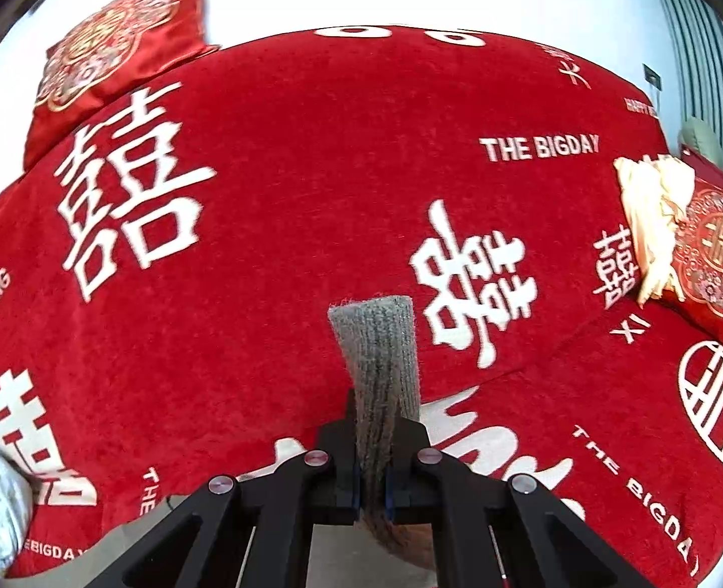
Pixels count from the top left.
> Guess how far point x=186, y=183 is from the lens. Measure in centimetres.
29.3 cm.
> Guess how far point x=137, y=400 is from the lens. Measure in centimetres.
30.1 cm.
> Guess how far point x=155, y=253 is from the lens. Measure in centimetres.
29.2 cm.
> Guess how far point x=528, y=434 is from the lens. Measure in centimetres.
32.9 cm.
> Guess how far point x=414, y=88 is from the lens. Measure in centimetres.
34.1 cm.
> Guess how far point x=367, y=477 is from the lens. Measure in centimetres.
7.8 cm.
